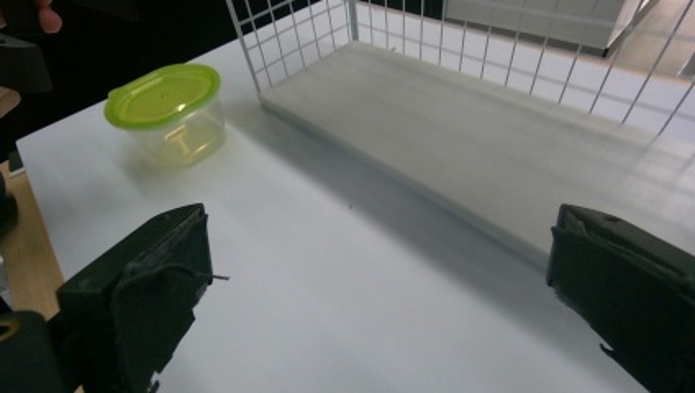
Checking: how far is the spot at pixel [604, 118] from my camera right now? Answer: approx. 0.29 m
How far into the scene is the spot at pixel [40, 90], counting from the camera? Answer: approx. 0.17 m
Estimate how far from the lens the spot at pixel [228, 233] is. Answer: approx. 0.28 m
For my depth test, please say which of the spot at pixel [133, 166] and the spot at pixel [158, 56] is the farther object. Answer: the spot at pixel [158, 56]
